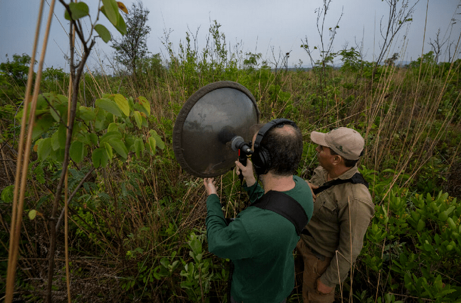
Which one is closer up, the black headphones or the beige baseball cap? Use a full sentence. Between the black headphones and the beige baseball cap, the lens is nearest to the black headphones.
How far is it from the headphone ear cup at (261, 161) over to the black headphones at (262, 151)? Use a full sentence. A string stretched from the headphone ear cup at (261, 161) to the black headphones at (262, 151) would measure 4cm.
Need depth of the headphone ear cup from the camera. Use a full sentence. From the viewpoint of this photo, the headphone ear cup is 89cm away.
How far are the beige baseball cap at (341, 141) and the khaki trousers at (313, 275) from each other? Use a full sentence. The straight-line distance between the beige baseball cap at (341, 141) and the khaki trousers at (313, 275) is 80cm.
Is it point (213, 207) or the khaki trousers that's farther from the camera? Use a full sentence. Seen from the camera, of point (213, 207) and the khaki trousers the further one is the khaki trousers.
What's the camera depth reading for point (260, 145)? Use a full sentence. The distance from the camera to point (260, 145) is 93cm.
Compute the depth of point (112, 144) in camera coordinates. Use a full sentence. The image puts point (112, 144) at a depth of 69cm.
